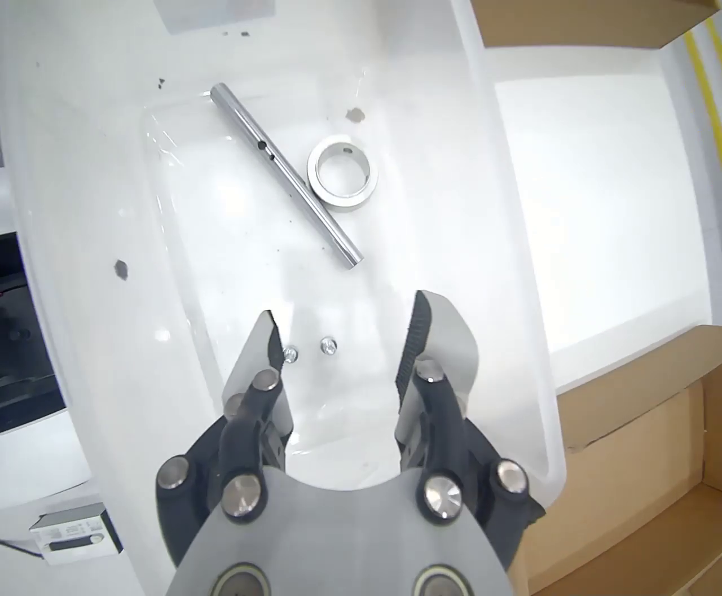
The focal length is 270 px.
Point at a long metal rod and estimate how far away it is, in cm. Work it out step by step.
Location: (221, 96)
Edge pixels: (213, 85), (358, 262)
Apparent span = sqrt((358 - 213)^2 + (262 - 85)^2) = 229 px
Real span ≈ 16.3 cm
Depth = focal length * real span / apparent span = 270 * 16.3 / 229 = 19.2 cm
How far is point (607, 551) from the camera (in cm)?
25.6
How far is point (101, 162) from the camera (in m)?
0.18
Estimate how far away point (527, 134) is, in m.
0.23
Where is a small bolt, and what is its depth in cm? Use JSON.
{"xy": [329, 344], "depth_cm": 20.7}
